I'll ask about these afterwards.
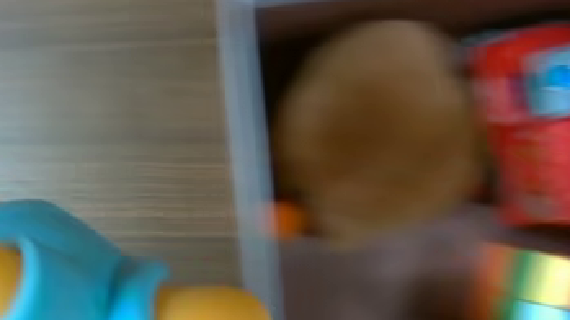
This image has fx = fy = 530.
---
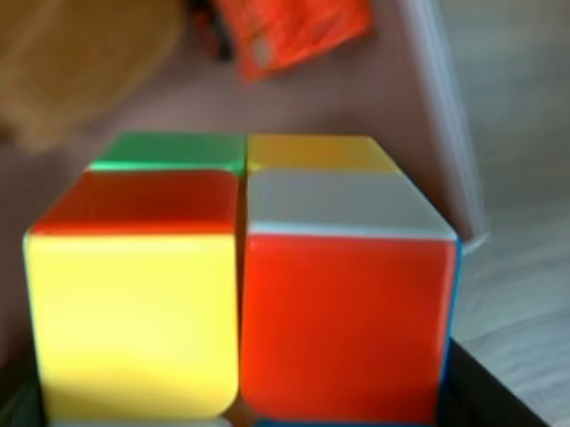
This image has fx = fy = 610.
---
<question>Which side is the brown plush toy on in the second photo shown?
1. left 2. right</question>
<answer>1</answer>
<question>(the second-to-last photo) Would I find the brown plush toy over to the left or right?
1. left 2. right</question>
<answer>2</answer>
